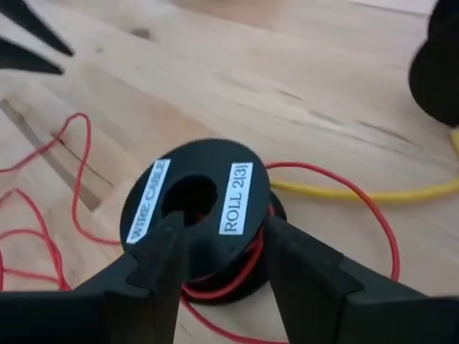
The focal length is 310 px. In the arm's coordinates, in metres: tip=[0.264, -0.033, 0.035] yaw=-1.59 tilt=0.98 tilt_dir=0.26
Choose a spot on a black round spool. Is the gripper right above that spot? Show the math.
Black round spool: at (453, 71)
Where the gripper would land: (228, 228)
Offset right in the picture ≈ 0.093 m
Offset up in the picture ≈ 0.058 m
Picture right, in the arm's axes = (cos(yaw), sin(yaw)) = (cos(-1.59), sin(-1.59)) = (-0.019, -1.000)
Picture up, in the arm's axes = (-sin(yaw), cos(yaw)) = (1.000, -0.019)
Move = offset right * picture right + offset up * picture up = 0.093 * (-0.019, -1.000) + 0.058 * (1.000, -0.019) = (0.056, -0.094) m
Goal = tip + move = (0.264, -0.033) + (0.056, -0.094) = (0.320, -0.127) m
Length of the move = sqrt(0.056^2 + (-0.094)^2) = 0.109 m
Lined up (within 0.02 m)? 0.109 >= 0.02, so no
